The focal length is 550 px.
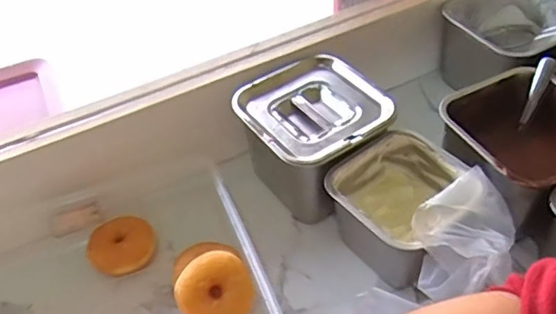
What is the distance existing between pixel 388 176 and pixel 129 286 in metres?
0.290

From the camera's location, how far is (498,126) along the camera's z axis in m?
0.561

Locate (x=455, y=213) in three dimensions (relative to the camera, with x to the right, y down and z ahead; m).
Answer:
(0.148, 0.047, 0.454)

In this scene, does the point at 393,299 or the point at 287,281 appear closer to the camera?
the point at 393,299

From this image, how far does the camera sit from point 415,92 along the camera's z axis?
70.9 cm

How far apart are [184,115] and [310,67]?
0.164m

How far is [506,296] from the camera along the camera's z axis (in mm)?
312

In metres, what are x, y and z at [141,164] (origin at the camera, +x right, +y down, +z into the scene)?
(-0.168, 0.009, 0.670)

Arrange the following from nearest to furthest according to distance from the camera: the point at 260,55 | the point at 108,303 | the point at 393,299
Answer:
the point at 393,299 → the point at 108,303 → the point at 260,55

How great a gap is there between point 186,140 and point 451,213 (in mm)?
331

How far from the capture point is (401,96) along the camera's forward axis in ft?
2.302

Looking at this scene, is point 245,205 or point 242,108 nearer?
point 242,108

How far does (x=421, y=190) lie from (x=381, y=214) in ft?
0.161

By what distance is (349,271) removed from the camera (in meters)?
0.546

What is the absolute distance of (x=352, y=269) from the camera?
0.546m

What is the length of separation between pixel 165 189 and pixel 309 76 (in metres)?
0.220

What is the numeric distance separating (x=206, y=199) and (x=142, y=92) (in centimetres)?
13.7

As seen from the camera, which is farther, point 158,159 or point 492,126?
point 158,159

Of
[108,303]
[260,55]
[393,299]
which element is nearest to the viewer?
[393,299]

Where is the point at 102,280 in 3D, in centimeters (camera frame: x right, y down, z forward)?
(-17.6, 12.4, 55.0)

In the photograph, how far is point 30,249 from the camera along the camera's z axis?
22.62 inches

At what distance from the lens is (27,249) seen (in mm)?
574

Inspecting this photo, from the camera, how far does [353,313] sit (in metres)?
0.462
